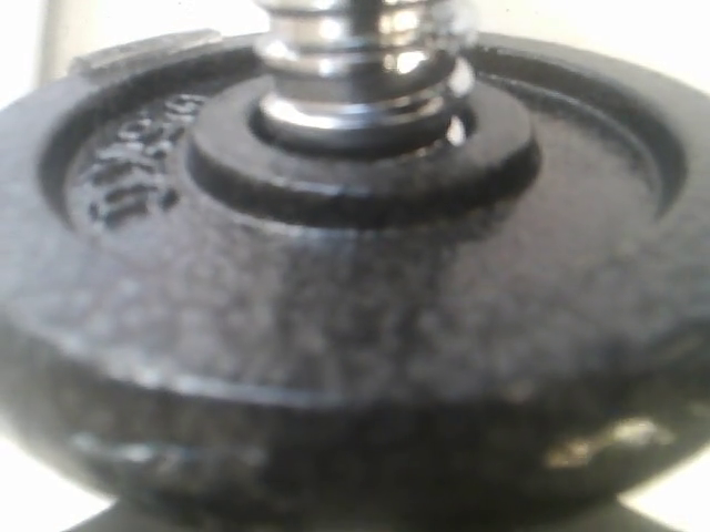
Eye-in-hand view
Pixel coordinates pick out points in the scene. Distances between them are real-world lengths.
Measured point to point, point (x=649, y=29) and point (x=699, y=482) are 16.0 centimeters apart.
Measured point to point, point (x=563, y=33) and point (x=66, y=23) are 14.3 centimeters apart.
Measured point to point, point (x=70, y=507) and point (x=620, y=40) are 23.0 centimeters apart.
